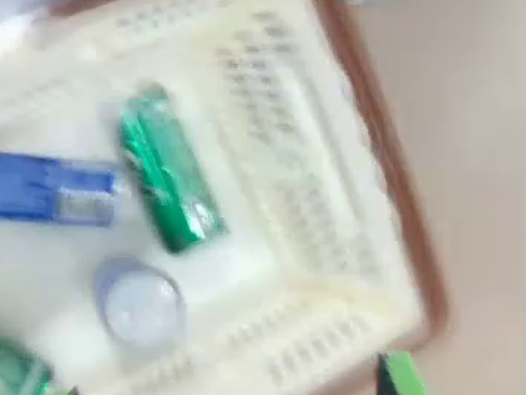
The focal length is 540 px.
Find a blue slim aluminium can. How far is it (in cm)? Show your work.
Pixel: (30, 187)
Opposite edges: (26, 221), (31, 156)
Size in the image = sqrt((31 - 26)^2 + (221 - 156)^2) = 65 px
Real size: about 4.8 cm
Depth = focal length * real size / size in the image = 540 * 4.8 / 65 = 39.9 cm
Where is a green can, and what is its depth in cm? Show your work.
Pixel: (172, 172)
Opposite edges: (132, 98), (198, 245)
Size in the image = sqrt((198 - 132)^2 + (245 - 98)^2) = 161 px
Real size: about 12.4 cm
Depth = focal length * real size / size in the image = 540 * 12.4 / 161 = 41.6 cm
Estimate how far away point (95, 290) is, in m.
0.43
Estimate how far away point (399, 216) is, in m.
0.28
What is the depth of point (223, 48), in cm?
38.2
